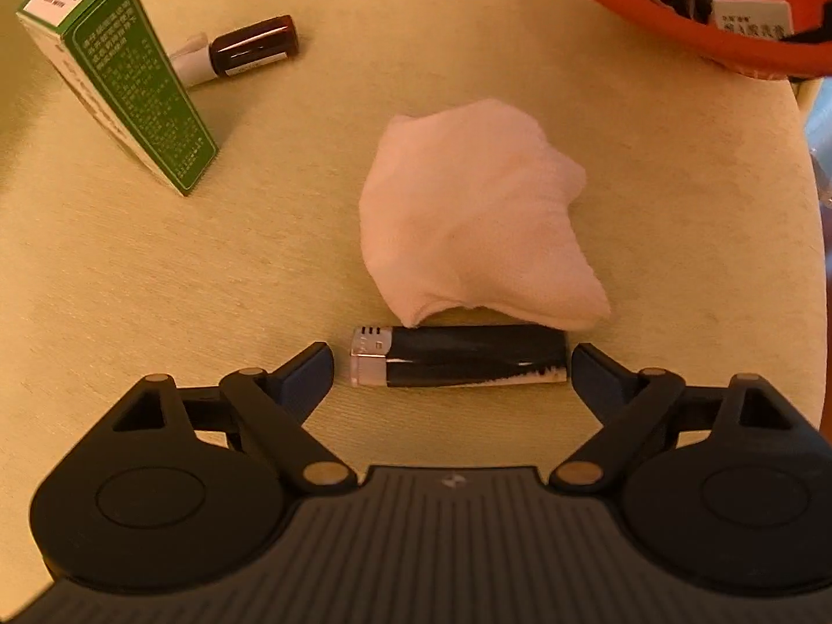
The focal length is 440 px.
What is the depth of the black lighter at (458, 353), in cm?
14.7
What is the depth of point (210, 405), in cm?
8.2
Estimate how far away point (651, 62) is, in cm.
22.2
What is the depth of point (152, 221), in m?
0.167
